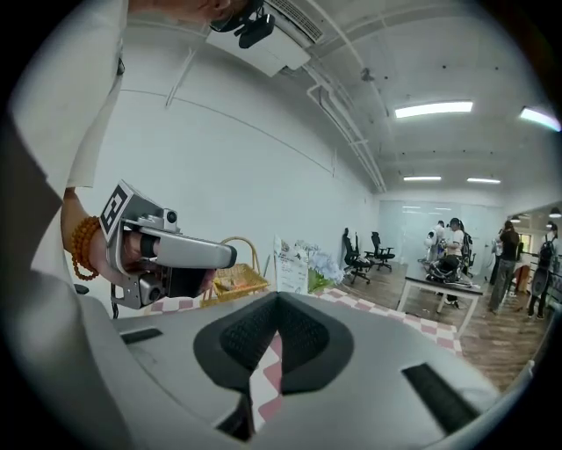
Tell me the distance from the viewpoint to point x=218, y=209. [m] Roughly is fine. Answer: 1.1
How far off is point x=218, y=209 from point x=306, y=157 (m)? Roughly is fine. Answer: 1.4
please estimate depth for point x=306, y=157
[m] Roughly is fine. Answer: 1.7
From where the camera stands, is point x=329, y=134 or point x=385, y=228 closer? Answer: point x=329, y=134
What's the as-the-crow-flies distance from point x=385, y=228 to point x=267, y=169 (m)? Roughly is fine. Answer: 4.6
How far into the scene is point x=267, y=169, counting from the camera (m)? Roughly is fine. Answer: 1.3
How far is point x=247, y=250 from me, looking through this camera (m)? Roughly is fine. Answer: 1.3
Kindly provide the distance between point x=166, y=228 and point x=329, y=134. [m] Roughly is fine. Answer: 2.8
